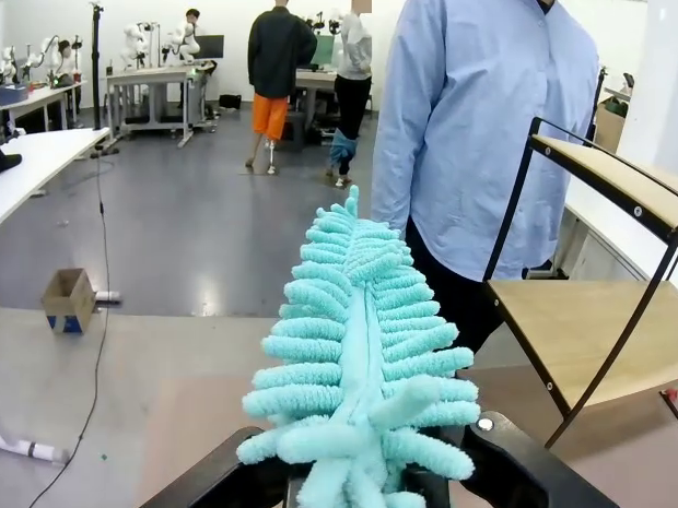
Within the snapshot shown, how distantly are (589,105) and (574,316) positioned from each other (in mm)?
521

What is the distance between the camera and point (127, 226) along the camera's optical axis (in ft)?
8.102

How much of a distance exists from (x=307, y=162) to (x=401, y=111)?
3.226 metres

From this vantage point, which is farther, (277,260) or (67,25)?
(67,25)

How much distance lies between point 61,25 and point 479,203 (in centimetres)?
628.6

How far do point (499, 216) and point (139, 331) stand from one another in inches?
64.47

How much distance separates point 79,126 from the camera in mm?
4400

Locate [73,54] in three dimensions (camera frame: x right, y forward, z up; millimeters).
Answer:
(-3430, 3838, 2653)

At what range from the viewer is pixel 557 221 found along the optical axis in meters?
0.754

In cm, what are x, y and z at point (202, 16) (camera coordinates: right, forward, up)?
(-195.4, 476.0, 344.4)

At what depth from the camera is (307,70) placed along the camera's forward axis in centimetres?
394.5

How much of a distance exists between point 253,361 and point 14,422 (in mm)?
1106

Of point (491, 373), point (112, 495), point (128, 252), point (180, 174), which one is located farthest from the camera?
point (180, 174)

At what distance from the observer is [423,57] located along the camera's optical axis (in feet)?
1.986

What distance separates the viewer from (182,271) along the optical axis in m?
2.116

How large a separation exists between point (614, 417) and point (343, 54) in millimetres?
3008

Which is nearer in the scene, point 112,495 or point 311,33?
point 112,495

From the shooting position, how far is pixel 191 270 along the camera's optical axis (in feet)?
7.019

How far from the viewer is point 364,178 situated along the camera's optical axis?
3.587 meters

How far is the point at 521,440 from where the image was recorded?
0.289 ft

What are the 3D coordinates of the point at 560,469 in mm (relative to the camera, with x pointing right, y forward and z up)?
(54, 75, -52)

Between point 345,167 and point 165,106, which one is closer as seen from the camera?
point 345,167

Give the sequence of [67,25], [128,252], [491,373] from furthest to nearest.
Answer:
[67,25], [128,252], [491,373]
